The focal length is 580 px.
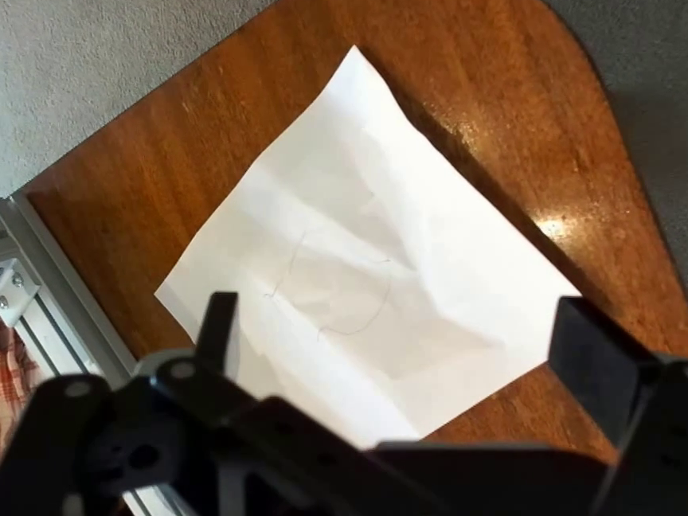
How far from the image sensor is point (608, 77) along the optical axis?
3.360ft

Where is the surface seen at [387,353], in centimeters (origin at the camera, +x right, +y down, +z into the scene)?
(2.9, 6.5, 40.4)

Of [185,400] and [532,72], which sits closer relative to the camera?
[185,400]

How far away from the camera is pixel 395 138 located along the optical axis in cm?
36.6

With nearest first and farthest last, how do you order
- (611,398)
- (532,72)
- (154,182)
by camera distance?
(611,398) → (532,72) → (154,182)

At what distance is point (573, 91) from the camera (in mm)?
326

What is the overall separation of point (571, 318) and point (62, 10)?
171.9cm

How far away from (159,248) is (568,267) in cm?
31.8

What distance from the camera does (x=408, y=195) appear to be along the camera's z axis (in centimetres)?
37.2

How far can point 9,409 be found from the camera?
60.9 centimetres

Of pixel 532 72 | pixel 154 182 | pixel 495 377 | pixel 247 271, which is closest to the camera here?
pixel 532 72

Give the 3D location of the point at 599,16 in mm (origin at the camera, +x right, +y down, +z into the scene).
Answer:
(418, -400, 1011)

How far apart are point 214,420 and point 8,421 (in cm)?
64.6

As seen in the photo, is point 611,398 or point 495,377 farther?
point 495,377

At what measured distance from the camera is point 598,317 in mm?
147

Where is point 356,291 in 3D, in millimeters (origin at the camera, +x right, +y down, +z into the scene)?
(8, 23, 404)

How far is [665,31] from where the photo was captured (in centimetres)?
98.1

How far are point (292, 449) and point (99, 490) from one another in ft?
0.14

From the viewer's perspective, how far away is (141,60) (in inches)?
55.89

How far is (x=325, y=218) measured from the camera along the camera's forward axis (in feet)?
1.31

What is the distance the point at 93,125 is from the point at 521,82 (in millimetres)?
1479

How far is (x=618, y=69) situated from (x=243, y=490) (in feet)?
3.59

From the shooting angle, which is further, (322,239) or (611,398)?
(322,239)
